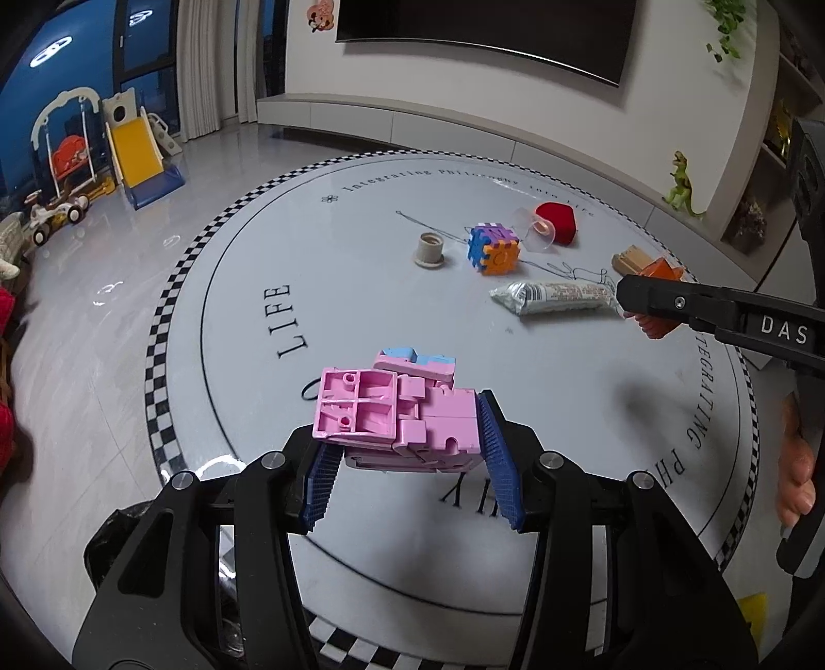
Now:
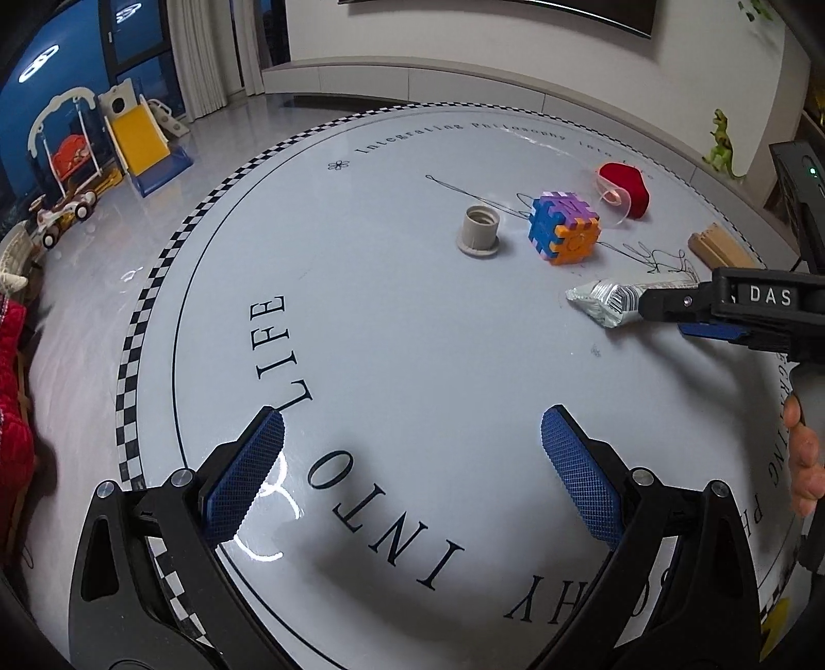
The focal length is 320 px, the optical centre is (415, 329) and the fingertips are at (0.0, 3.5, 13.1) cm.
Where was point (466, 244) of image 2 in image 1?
[419, 259]
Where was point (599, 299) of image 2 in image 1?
[511, 293]
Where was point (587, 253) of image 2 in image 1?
[511, 268]
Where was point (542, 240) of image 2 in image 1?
[476, 257]
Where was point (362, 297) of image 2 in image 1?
[344, 289]
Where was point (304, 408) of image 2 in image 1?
[301, 352]
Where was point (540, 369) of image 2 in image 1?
[464, 338]
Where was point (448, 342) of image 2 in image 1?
[401, 319]
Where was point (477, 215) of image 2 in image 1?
[428, 238]
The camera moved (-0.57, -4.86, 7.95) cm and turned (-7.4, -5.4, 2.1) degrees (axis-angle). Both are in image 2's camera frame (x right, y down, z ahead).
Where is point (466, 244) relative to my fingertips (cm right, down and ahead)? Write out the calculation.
In image 1: (419, 259)
Lens distortion: small
Corrected for the turn = (419, 259) rotated by (7.4, 5.4, -2.1) degrees = (447, 213)
Parallax in y = 213 - 244 = -31 px
Pixels from centre = 213 - 329 = -116 px
Depth = (focal length × move down - pixels from centre × move ahead) / parallax = (320 × (-4.86) - (-116) × 7.95) / (-31) = (-1555.2 - (-922.2)) / (-31) = -633 / (-31) = 20.4 cm
Right of the camera ≈ 3.4 cm
Down from the camera ≈ -5.6 cm
Offset = (right, down, depth) - fingertips = (3.4, -5.6, 20.4) - (0.0, 3.5, 13.1) = (3.4, -9.1, 7.3) cm
Between the fingers? no
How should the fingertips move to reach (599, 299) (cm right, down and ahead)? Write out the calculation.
In image 1: (511, 293)
Lens distortion: large, but it mostly cancels out here
Corrected for the turn = (511, 293) rotated by (7.4, 5.4, -2.1) degrees = (546, 244)
Parallax in y = 244 - 299 = -55 px
Pixels from centre = 244 - 329 = -85 px
Depth = (focal length × move down - pixels from centre × move ahead) / parallax = (320 × (-4.86) - (-85) × 7.95) / (-55) = (-1555.2 - (-675.75)) / (-55) = -879.45 / (-55) = 16.0 cm
Right of the camera ≈ 10.5 cm
Down from the camera ≈ -1.7 cm
Offset = (right, down, depth) - fingertips = (10.5, -1.7, 16.0) - (0.0, 3.5, 13.1) = (10.5, -5.2, 2.9) cm
Between the fingers? no
